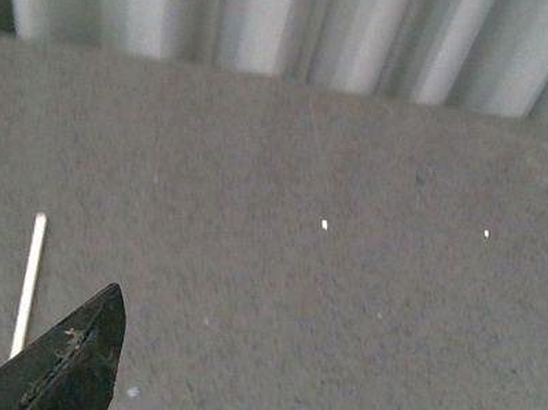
- how far forward must the claw go to be level with the chopstick at pixel <28, 283>
Answer in m.
- 0.206 m
- How far do I shift left or right to line up with the chopstick at pixel <28, 283> (m)?
- 0.189 m left
